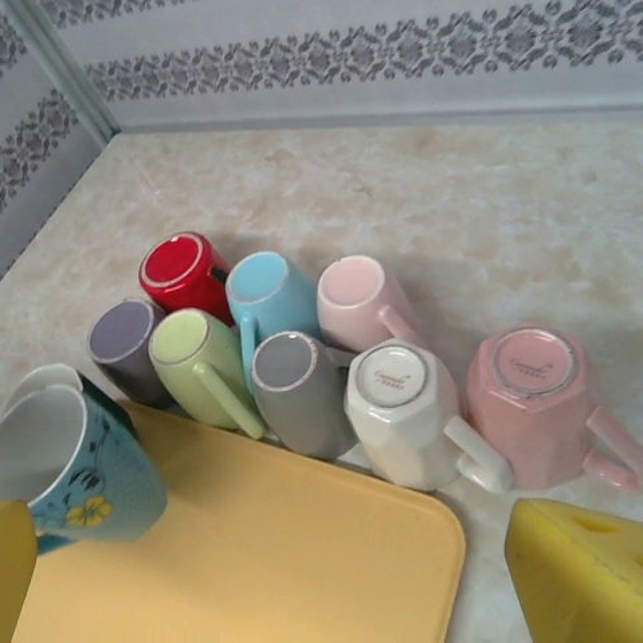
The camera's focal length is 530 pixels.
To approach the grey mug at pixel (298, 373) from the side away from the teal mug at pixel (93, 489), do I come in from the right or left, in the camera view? Right.
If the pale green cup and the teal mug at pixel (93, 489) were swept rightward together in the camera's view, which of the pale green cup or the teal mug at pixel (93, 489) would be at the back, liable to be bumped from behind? The teal mug.
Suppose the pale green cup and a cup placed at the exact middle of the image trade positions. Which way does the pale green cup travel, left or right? Right.
